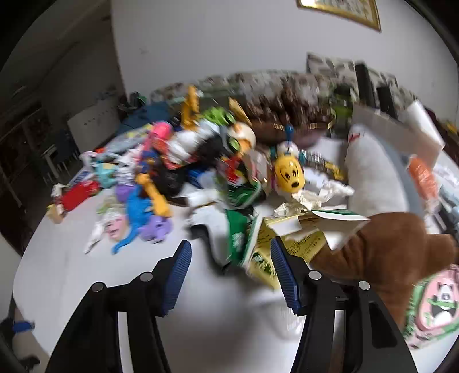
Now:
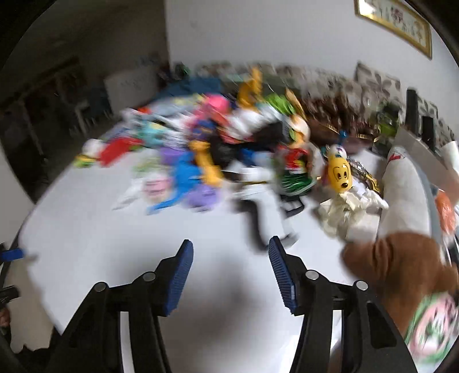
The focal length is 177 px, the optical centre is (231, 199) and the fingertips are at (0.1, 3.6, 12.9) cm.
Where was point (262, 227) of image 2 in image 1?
[215, 250]
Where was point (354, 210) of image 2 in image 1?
[311, 209]
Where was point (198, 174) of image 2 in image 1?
[148, 207]
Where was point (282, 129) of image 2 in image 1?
[222, 141]
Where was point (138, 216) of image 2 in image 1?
[106, 256]
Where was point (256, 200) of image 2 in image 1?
[206, 223]
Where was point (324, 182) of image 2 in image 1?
[274, 186]
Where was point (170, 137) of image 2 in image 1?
[122, 174]
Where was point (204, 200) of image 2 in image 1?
[156, 232]
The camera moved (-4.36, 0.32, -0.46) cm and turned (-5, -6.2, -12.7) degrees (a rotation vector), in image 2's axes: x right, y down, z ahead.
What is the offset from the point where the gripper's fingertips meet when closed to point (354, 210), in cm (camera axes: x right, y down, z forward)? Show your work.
In image 1: (311, 209)
Lens distortion: too large to triangulate
Estimated depth ≈ 17.4 cm
Right of the camera ≈ 14.8 cm
Down from the camera ≈ 1.3 cm
From the fingertips = (right, down, depth) - fingertips = (14.8, 1.3, 17.4) - (0.1, 3.6, 12.9) = (14.7, -2.3, 4.5) cm
Would the fingertips close on that exact spot? no
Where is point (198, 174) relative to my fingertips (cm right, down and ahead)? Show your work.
In image 1: (148, 207)
Lens distortion: too large to triangulate
Estimated depth ≈ 24.8 cm
Right of the camera = (x - centre x) × depth / focal length = (198 - 231) × 24.8 / 177 = -4.6 cm
Down from the camera = (y - centre y) × depth / focal length = (174 - 199) × 24.8 / 177 = -3.5 cm
From the fingertips = (right, down, depth) - fingertips = (-4.6, -3.5, 24.8) - (0.1, 3.6, 12.9) = (-4.7, -7.1, 11.9) cm
Would the fingertips close on that exact spot? no
